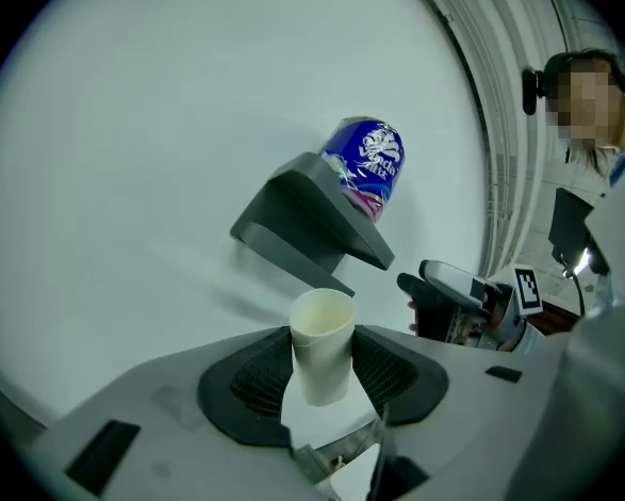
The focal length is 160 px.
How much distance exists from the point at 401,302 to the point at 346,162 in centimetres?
46.2

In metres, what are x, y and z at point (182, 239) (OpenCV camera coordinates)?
(-0.143, -0.012, 0.150)

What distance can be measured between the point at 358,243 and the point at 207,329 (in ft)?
0.758

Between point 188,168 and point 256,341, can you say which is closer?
point 256,341

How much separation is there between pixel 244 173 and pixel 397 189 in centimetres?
28.9

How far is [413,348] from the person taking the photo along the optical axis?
65 millimetres

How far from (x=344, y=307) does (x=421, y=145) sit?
43.6cm

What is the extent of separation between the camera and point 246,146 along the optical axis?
0.156 meters

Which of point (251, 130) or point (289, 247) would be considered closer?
point (289, 247)

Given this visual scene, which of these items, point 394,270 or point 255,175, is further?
point 394,270

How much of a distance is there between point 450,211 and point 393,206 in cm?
42.7

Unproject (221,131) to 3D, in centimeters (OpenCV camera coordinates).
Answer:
(-9.9, -12.8, 13.8)

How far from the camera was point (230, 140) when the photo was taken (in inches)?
5.73

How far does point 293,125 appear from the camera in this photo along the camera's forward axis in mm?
171

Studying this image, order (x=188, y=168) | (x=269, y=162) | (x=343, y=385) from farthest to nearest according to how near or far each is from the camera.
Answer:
1. (x=269, y=162)
2. (x=188, y=168)
3. (x=343, y=385)

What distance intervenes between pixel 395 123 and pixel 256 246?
353 mm

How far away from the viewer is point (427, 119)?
301 mm

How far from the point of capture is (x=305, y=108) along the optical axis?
0.558 feet

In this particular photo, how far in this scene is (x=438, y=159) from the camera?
1.197 ft

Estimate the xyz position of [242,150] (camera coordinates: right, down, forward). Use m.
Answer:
(-0.079, -0.111, 0.155)

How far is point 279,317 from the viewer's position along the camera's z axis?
0.238 metres

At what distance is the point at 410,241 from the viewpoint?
37.1 centimetres

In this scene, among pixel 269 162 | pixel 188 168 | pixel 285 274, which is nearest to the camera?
pixel 188 168
